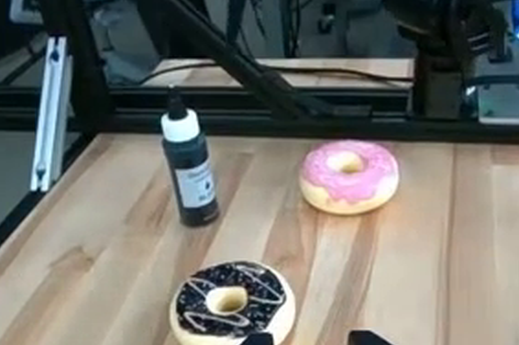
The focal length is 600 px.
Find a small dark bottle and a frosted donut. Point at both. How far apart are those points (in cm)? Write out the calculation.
Small dark bottle: at (186, 145), depth ≈ 45.3 cm
Frosted donut: at (349, 178), depth ≈ 48.8 cm
Difference in the image plane ≈ 13.0 cm
Depth difference = 48.8 - 45.3 = 3.5 cm
Straight-line distance = √(difference in the image plane² + depth difference²) = √(13.0² + 3.5²) = 13.5 cm
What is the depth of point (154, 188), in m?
0.555
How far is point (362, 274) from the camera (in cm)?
44.0
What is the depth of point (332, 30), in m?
2.892
